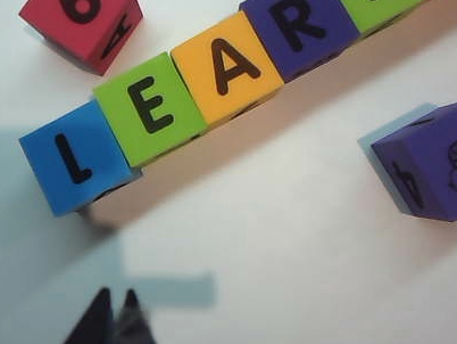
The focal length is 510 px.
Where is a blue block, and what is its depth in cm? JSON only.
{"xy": [77, 161], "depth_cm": 29.3}
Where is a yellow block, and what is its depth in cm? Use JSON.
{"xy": [226, 67], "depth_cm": 29.3}
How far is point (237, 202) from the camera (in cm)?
33.3
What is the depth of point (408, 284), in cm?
31.9
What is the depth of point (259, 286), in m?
0.33
